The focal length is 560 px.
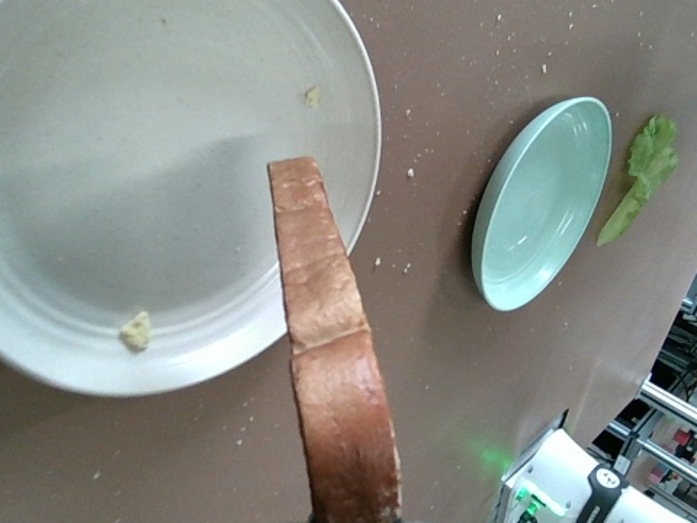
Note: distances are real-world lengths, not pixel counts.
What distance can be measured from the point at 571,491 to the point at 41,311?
0.87m

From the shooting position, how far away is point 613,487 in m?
0.83

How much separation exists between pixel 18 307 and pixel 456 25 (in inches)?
10.87

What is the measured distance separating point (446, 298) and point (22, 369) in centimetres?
33.3

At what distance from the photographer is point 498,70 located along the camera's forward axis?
39.0 centimetres

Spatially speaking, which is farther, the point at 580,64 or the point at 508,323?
the point at 508,323

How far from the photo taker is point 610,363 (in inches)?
41.61

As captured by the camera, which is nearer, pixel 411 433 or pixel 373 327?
pixel 373 327

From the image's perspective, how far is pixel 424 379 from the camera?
1.704 ft

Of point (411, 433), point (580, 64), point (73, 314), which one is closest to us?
point (73, 314)

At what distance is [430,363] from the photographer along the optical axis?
1.679 feet

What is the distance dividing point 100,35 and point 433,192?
0.802ft

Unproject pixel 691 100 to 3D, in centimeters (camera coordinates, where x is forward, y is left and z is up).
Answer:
(70.6, -44.9, 21.1)

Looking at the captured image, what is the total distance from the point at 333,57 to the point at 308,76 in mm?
15

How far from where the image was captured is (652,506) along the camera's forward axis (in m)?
0.82

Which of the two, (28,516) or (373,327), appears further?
(373,327)

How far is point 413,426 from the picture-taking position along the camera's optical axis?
0.54 metres

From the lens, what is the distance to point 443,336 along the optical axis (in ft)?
1.67

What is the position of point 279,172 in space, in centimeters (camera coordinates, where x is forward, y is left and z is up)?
(20.0, 2.3, 3.1)

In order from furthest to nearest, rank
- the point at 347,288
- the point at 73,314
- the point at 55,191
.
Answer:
the point at 73,314, the point at 55,191, the point at 347,288

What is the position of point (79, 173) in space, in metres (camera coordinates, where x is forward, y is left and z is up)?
(0.223, 0.101, 0.033)

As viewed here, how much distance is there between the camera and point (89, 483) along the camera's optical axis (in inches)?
11.77

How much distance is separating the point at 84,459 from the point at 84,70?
19.2cm
